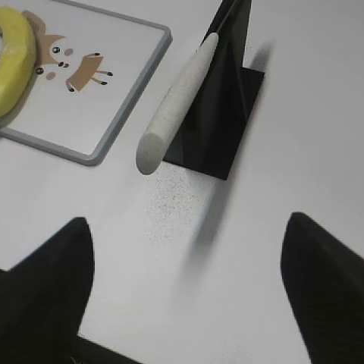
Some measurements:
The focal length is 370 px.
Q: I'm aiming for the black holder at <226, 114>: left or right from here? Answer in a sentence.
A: To center on the black holder at <226, 114>, the arm must translate right.
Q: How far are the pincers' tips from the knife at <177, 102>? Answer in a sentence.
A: The knife at <177, 102> is located 15.4 cm from the end effector's fingertips.
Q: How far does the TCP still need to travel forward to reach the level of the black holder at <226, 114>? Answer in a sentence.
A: The along-axis distance from the fingertips to the black holder at <226, 114> works out to 30.4 cm.
